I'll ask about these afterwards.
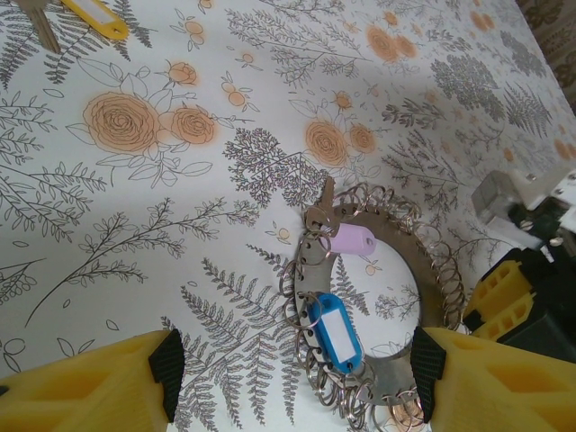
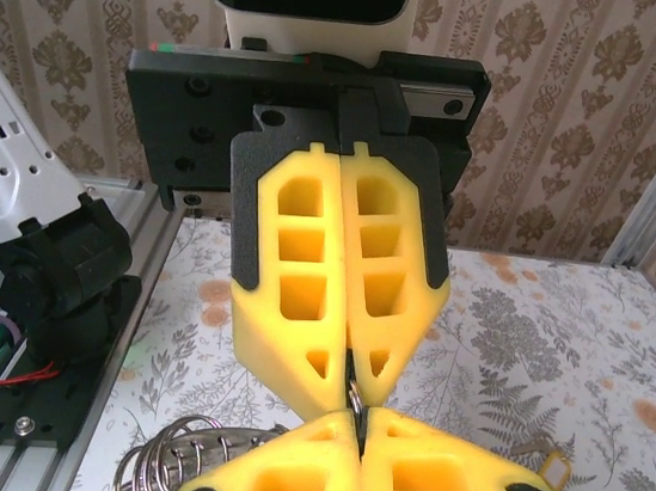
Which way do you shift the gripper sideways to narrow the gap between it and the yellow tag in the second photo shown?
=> right
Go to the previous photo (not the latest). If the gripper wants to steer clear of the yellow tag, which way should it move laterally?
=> right
